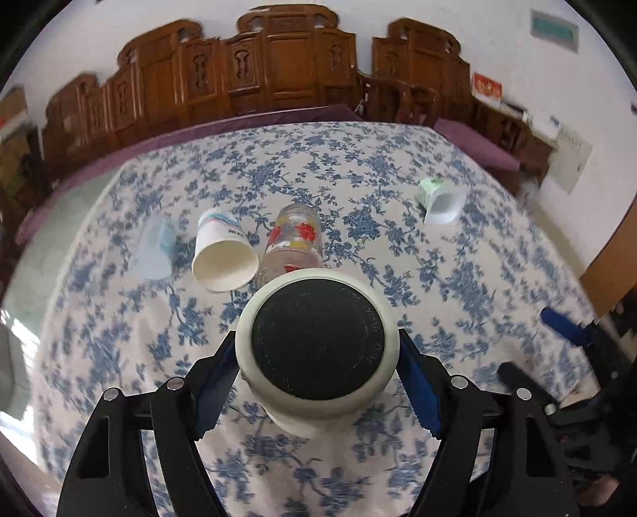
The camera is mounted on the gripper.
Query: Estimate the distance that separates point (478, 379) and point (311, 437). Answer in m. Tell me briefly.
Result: The vector from point (478, 379) to point (311, 437) has a length of 0.178 m.
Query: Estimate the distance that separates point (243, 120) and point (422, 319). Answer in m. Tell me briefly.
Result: The vector from point (243, 120) to point (422, 319) has a length of 1.145 m.
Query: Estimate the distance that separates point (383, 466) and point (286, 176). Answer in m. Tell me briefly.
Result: The vector from point (383, 466) to point (286, 176) has a length of 0.434 m.
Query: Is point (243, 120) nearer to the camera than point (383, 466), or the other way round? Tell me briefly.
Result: Comparing how far point (383, 466) and point (243, 120) are from the camera, the nearer is point (383, 466).
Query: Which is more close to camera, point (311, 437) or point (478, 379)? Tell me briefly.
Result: Comparing how far point (311, 437) and point (478, 379) are from the camera, the nearer is point (311, 437).
